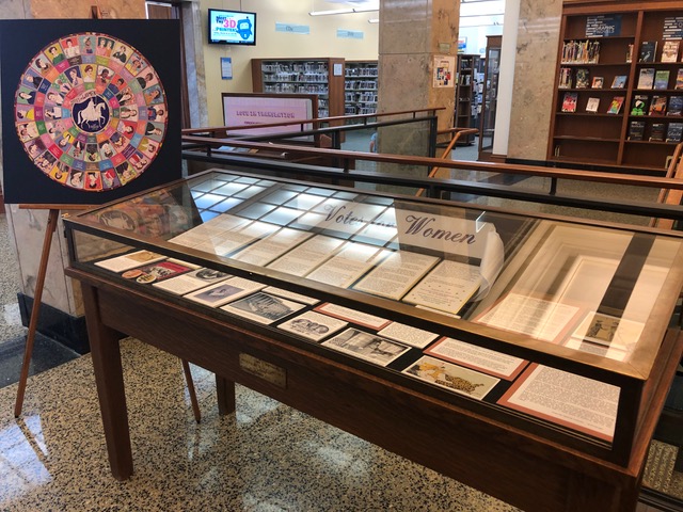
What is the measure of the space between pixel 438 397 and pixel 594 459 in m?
0.29

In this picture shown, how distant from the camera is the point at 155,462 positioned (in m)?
2.12

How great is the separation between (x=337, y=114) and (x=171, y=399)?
1097cm

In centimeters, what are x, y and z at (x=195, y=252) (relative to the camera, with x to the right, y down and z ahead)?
(-38, -1, 144)

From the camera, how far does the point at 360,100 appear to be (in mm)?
14953

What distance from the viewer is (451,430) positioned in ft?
3.57

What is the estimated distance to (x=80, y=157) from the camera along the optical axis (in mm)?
2188

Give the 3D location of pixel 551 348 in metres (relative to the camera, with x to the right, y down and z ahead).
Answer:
(0.34, 0.15, 0.90)

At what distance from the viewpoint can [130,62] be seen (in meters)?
2.20

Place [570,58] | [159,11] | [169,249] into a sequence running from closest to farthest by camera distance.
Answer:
1. [169,249]
2. [570,58]
3. [159,11]

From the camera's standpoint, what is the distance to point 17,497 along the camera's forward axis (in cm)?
193

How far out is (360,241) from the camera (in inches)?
61.7

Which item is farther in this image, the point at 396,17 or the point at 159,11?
the point at 159,11

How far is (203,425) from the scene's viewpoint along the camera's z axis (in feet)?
7.73

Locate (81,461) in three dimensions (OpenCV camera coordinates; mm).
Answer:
(-988, 781, 2125)

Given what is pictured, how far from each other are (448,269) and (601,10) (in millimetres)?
7827

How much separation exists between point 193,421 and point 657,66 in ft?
26.1

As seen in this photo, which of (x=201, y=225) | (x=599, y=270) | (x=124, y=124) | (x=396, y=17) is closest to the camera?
(x=599, y=270)

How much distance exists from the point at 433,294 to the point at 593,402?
1.25 ft

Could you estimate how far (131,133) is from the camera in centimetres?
224

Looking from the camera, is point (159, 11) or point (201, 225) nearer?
point (201, 225)

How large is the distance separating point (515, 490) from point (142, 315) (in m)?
1.15

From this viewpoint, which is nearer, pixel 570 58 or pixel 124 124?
pixel 124 124
